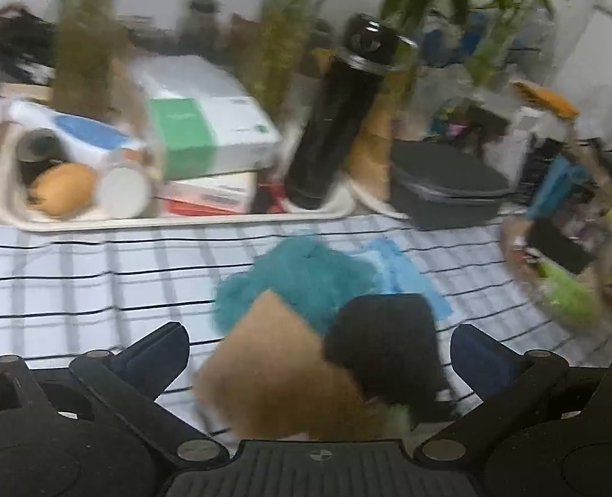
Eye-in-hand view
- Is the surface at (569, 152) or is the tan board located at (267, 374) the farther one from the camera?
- the surface at (569, 152)
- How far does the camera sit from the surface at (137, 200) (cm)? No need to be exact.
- 37 cm
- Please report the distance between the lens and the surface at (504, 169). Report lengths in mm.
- 696 mm
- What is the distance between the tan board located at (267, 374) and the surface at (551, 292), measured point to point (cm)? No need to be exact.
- 46 cm
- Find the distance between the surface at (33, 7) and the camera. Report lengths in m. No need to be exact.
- 0.69 m
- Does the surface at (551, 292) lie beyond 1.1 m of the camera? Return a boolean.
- false
